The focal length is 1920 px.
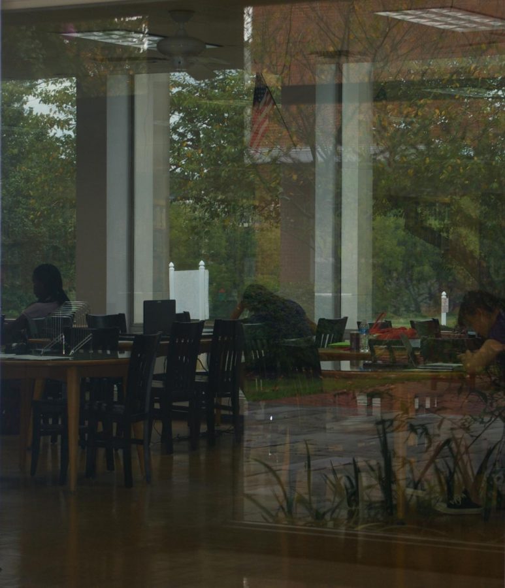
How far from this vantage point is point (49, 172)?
38.3 ft

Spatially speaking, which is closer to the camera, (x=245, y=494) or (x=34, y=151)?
(x=245, y=494)

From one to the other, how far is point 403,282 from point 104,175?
3.64 m

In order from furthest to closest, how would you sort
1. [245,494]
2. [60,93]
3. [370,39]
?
1. [370,39]
2. [60,93]
3. [245,494]

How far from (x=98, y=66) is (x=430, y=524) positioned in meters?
6.98

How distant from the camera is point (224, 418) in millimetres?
10332

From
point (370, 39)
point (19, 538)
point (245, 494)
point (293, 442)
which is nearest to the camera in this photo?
point (19, 538)

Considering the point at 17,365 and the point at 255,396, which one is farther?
the point at 255,396

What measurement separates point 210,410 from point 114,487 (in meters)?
1.92

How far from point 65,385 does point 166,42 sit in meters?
2.02

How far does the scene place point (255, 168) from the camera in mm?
14548

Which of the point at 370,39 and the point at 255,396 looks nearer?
the point at 255,396

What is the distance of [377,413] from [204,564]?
5051mm

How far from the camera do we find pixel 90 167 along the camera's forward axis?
11.6 meters

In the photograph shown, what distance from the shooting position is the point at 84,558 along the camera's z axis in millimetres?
5999

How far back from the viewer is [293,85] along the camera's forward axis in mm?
14520

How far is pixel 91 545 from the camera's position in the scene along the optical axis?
632cm

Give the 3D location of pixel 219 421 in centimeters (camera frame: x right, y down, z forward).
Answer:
(-17, 67, 1020)

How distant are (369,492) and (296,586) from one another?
153 cm

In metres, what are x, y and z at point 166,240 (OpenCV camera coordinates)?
(-0.57, -0.35, 12.65)

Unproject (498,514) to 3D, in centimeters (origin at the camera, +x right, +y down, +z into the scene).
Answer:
(85, 76, 666)

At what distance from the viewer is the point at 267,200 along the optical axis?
14.5 metres

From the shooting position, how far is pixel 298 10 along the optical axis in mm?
13673
